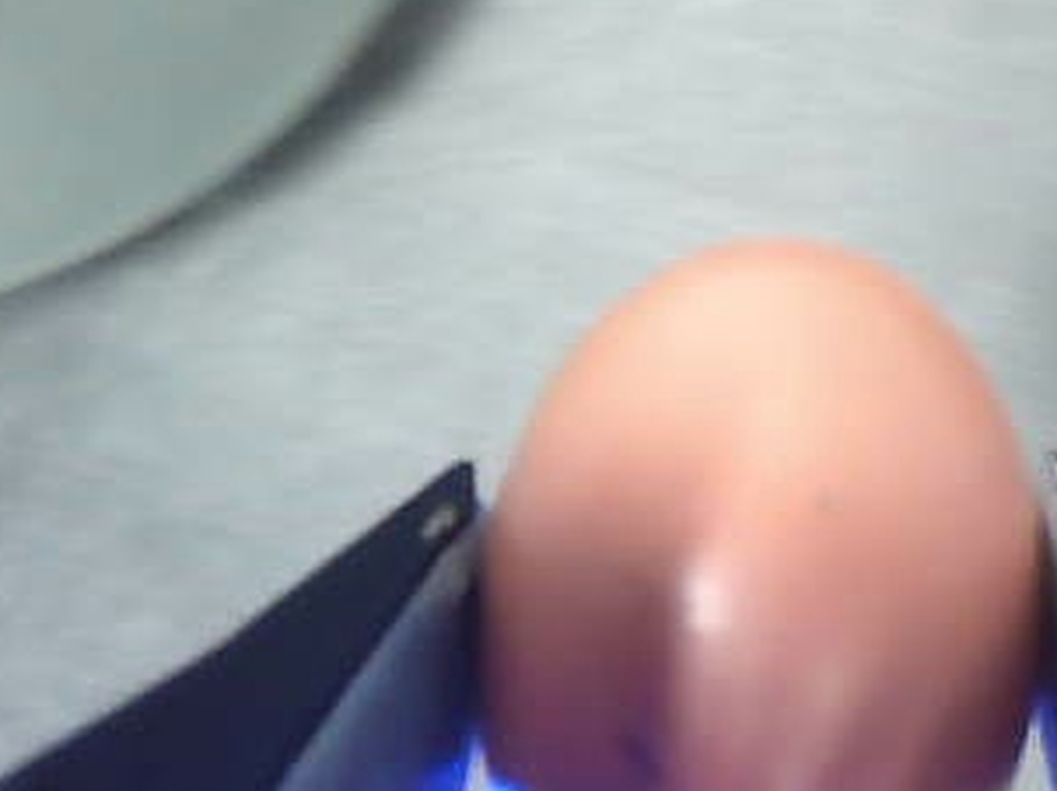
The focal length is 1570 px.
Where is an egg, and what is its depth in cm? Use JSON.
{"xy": [768, 526], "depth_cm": 11.0}
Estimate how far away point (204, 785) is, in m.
0.074
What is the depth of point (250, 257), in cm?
32.6
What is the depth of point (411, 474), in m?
0.313
